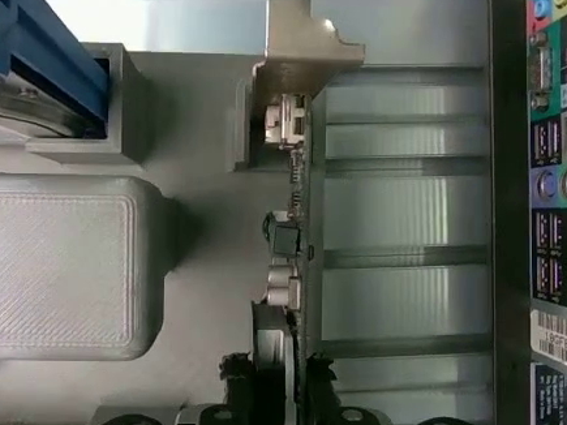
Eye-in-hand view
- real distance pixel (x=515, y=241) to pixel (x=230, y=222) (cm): 11.9
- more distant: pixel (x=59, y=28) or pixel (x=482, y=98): pixel (x=482, y=98)
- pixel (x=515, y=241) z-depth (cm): 21.9
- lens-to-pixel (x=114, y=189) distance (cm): 7.5
